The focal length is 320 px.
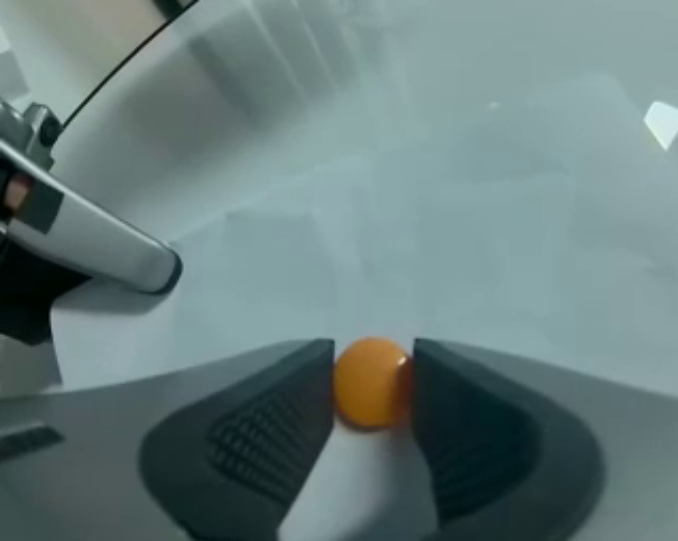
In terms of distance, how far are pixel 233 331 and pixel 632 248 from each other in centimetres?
16.6

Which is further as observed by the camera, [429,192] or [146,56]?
[146,56]

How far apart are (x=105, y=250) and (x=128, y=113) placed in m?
0.255

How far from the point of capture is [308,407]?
0.109m

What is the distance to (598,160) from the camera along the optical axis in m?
0.106

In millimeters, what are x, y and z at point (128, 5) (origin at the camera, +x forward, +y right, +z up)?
(790, -795, 872)

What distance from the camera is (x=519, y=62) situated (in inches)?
5.33

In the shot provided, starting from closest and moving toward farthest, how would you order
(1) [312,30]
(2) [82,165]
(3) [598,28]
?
(3) [598,28] → (1) [312,30] → (2) [82,165]

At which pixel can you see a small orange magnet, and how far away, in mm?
[369, 380], 120 mm

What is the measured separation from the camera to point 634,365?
84 mm

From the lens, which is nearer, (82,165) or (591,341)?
(591,341)

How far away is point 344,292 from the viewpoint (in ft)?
0.450

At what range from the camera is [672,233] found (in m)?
0.086

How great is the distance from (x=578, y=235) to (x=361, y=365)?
9.5cm

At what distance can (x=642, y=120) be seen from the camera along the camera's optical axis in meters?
0.100

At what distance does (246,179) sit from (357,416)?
13.8 centimetres

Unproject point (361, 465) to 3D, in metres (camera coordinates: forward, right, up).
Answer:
(0.110, 0.006, -0.069)

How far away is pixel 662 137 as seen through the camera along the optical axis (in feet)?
0.308
